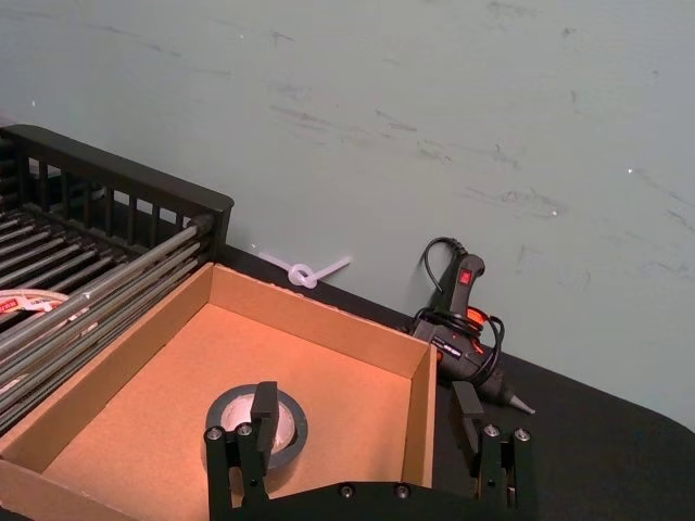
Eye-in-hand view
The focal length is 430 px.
[request] From where this photo was taken, how far away is pixel (654, 433)? Measure in centimetres.
[reply] Looks like 38.4 cm.
[request] Report the point-to-point distance between pixel (352, 111) and pixel (471, 284). Measure in centimetres.
[reply] The distance is about 18.6 cm.
[request] How far does pixel (564, 132) lie from the point of view of this shot? Measure in centimetres.
[reply] Close to 33.9 cm.
[request] Quick one: depth of pixel (126, 404)? Measure in centimetres.
[reply] That's 26.4 cm.
